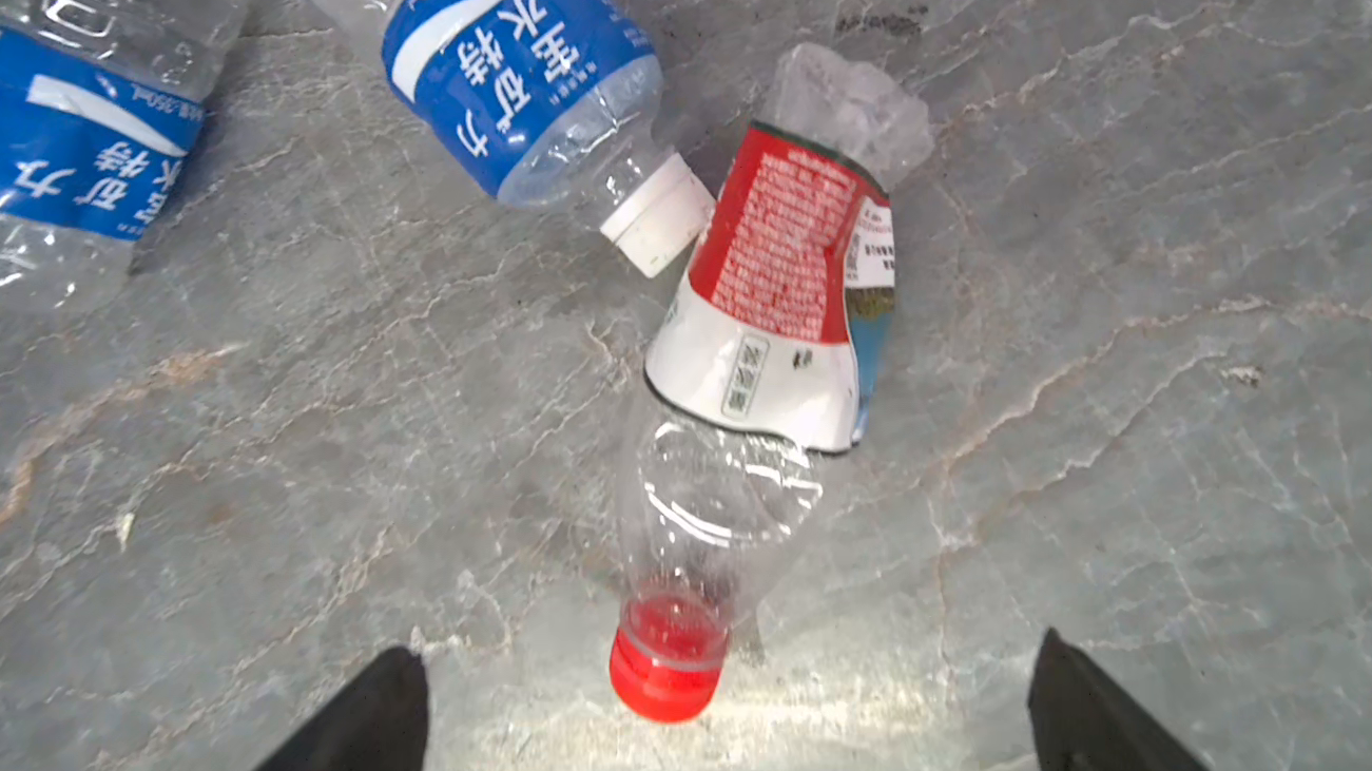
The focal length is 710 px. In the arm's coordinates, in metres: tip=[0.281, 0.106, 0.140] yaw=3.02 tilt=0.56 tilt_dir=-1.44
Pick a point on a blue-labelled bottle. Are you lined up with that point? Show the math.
Blue-labelled bottle: at (45, 122)
Where the gripper would land: (770, 524)
Gap right in the image ~ -0.205 m
Gap up in the image ~ 0.099 m
Image right, in the arm's axes = (cos(yaw), sin(yaw)) = (cos(3.02), sin(3.02)) = (-0.993, 0.121)
Image up, in the arm's axes = (-sin(yaw), cos(yaw)) = (-0.121, -0.993)
Move = gap right * image right + gap up * image up = -0.205 * (-0.993, 0.121) + 0.099 * (-0.121, -0.993) = (0.192, -0.123) m
Target = tip + move = (0.281, 0.106) + (0.192, -0.123) = (0.473, -0.017) m
Length of the move = sqrt(0.192**2 + (-0.123)**2) = 0.228 m
Lined up (within 0.02 m)? 0.228 >= 0.02, so no
